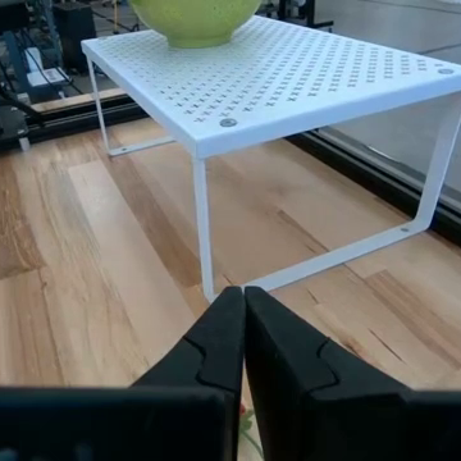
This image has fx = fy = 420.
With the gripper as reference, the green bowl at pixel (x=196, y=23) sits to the left.
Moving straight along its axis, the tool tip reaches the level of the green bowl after thirty-two centimetres.
